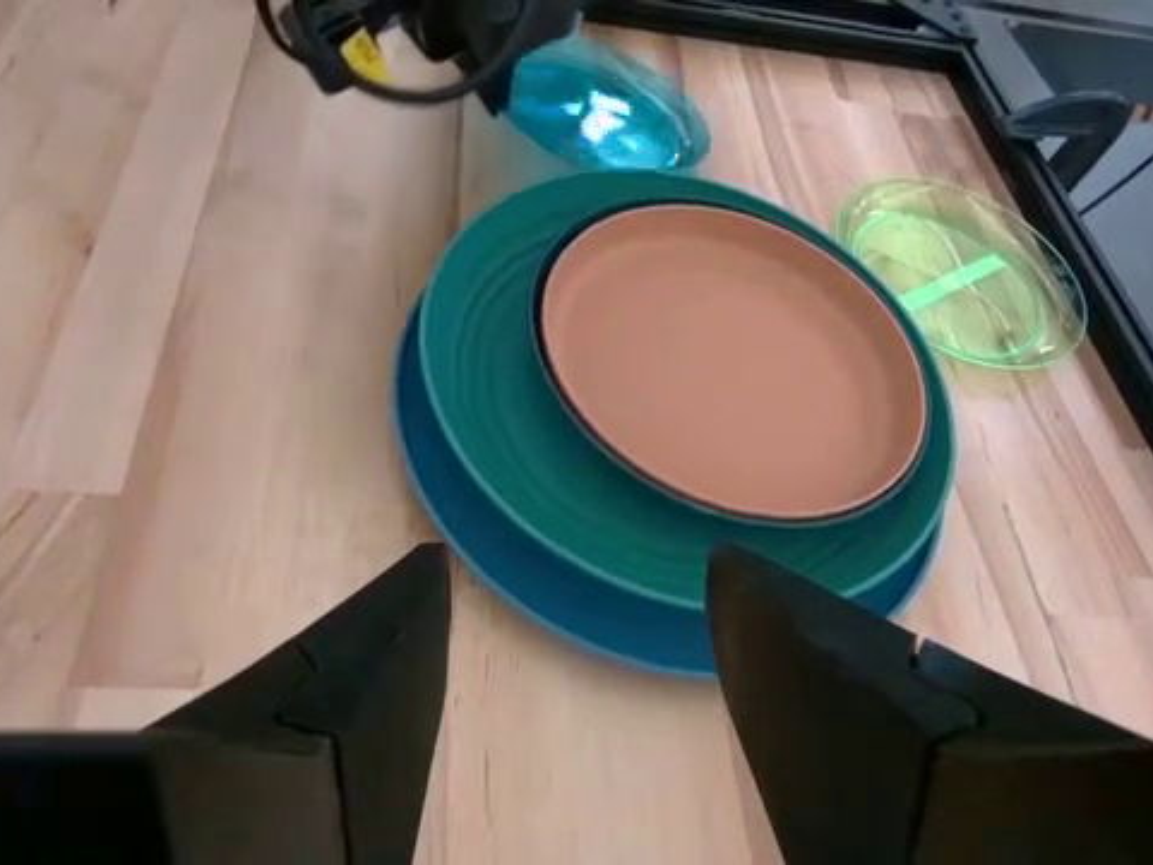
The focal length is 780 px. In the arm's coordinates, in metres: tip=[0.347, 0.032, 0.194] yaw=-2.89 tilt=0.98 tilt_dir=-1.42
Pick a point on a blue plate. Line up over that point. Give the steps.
Blue plate: pixel (647, 633)
Where the gripper would land: (460, 816)
Error right in the picture ≈ 0.066 m
Error up in the picture ≈ 0.061 m
Picture right, in the arm's axes = (cos(yaw), sin(yaw)) = (cos(-2.89), sin(-2.89)) = (-0.969, -0.249)
Picture up, in the arm's axes = (-sin(yaw), cos(yaw)) = (0.249, -0.969)
Move = error right × picture right + error up × picture up = 0.066 × (-0.969, -0.249) + 0.061 × (0.249, -0.969) = (-0.049, -0.076) m
New position = tip + move = (0.347, 0.032) + (-0.049, -0.076) = (0.298, -0.044) m
Distance to move = √((-0.049)² + (-0.076)²) = 0.090 m
Lined up before moving (within 0.02 m)? 0.090 ≥ 0.02, so no
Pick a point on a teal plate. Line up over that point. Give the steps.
Teal plate: pixel (620, 529)
Where the gripper would land: (460, 816)
Error right in the picture ≈ 0.054 m
Error up in the picture ≈ 0.097 m
Picture right, in the arm's axes = (cos(yaw), sin(yaw)) = (cos(-2.89), sin(-2.89)) = (-0.969, -0.249)
Picture up, in the arm's axes = (-sin(yaw), cos(yaw)) = (0.249, -0.969)
Move = error right × picture right + error up × picture up = 0.054 × (-0.969, -0.249) + 0.097 × (0.249, -0.969) = (-0.028, -0.107) m
New position = tip + move = (0.347, 0.032) + (-0.028, -0.107) = (0.319, -0.075) m
Distance to move = √((-0.028)² + (-0.107)²) = 0.111 m
Lined up before moving (within 0.02 m)? 0.111 ≥ 0.02, so no
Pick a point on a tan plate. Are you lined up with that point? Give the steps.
Tan plate: pixel (731, 361)
Where the gripper would land: (460, 816)
Error right in the picture ≈ 0.117 m
Error up in the picture ≈ 0.195 m
Picture right, in the arm's axes = (cos(yaw), sin(yaw)) = (cos(-2.89), sin(-2.89)) = (-0.969, -0.249)
Picture up, in the arm's axes = (-sin(yaw), cos(yaw)) = (0.249, -0.969)
Move = error right × picture right + error up × picture up = 0.117 × (-0.969, -0.249) + 0.195 × (0.249, -0.969) = (-0.065, -0.218) m
New position = tip + move = (0.347, 0.032) + (-0.065, -0.218) = (0.282, -0.186) m
Distance to move = √((-0.065)² + (-0.218)²) = 0.227 m
Lined up (within 0.02 m)? 0.227 ≥ 0.02, so no
